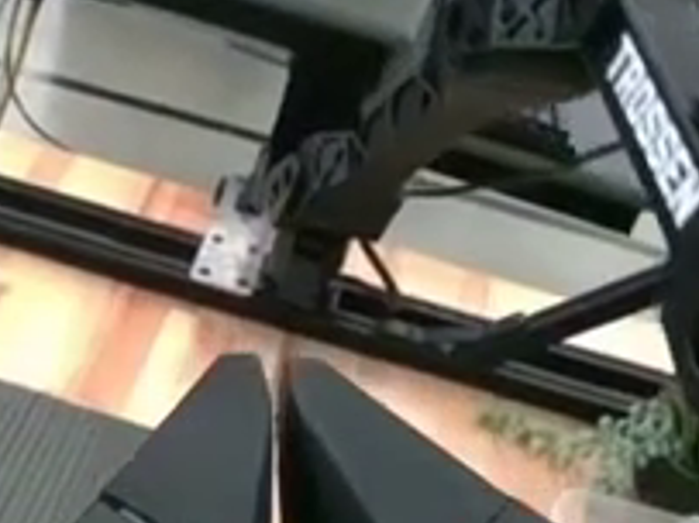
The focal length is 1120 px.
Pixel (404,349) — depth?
753 mm
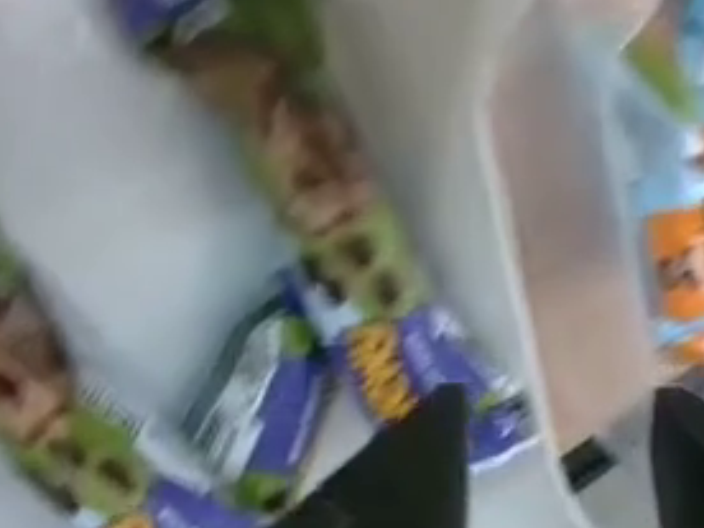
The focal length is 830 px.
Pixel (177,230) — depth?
199 mm
